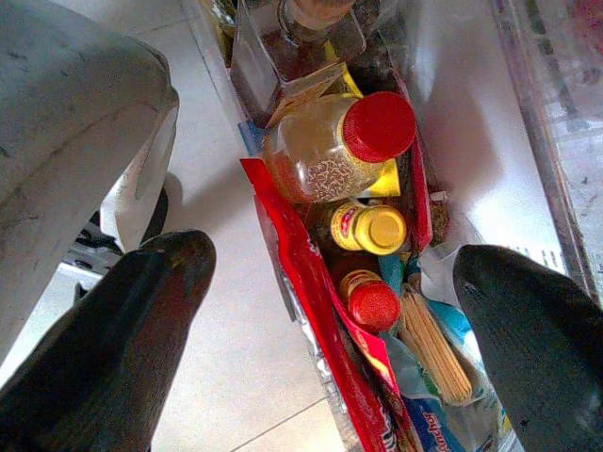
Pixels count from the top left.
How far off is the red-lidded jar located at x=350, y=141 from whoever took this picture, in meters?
0.216 m.
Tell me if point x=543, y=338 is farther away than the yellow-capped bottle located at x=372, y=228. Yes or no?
no
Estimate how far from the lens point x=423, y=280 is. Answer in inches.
That's 14.7 in.
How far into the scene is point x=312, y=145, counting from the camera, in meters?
About 0.250 m from the camera.
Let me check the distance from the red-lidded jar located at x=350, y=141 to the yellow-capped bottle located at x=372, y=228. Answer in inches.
3.0 in or so.
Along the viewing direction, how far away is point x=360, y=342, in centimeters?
Looks like 27.6 cm.
